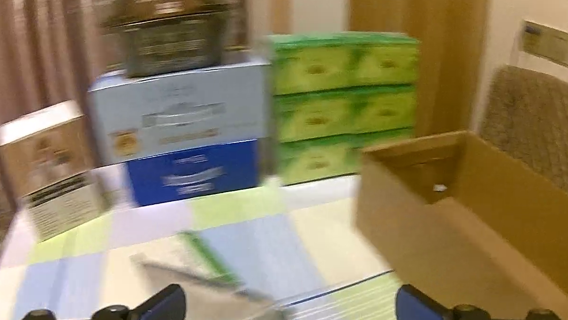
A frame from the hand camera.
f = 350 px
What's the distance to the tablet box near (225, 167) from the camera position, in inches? 23.0 inches
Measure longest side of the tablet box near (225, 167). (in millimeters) 221 millimeters
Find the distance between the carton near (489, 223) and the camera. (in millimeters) 516 millimeters
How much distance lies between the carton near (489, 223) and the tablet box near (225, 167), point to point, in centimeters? 45.4 centimeters
